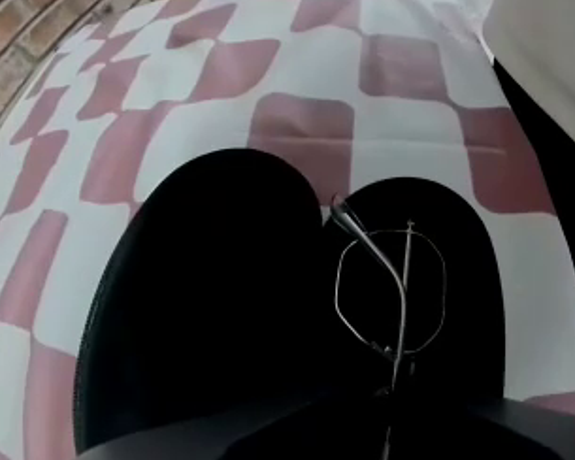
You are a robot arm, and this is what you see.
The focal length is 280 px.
Prompt: Locate the checked cloth and estimate the distance from the camera (mm).
Response: <338, 72>, 201 mm

Prompt: please estimate depth for the open black case at <198, 317>
In mm, please. A rough figure will do. Just the number.
Response: 134

